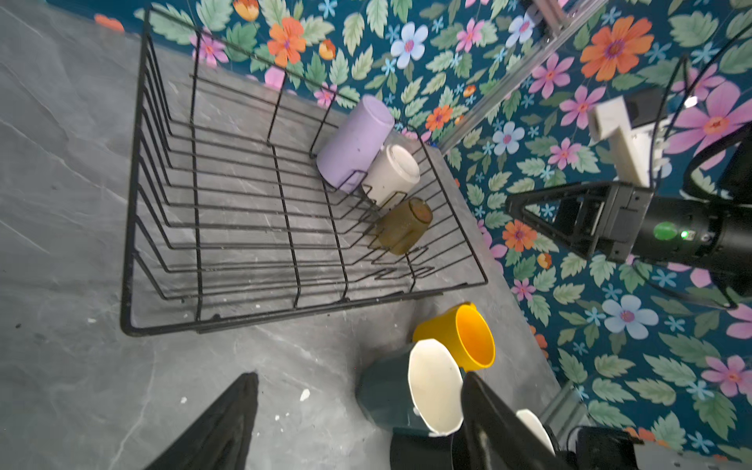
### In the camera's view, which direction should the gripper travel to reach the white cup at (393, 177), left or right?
right

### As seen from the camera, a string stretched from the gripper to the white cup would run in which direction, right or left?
right

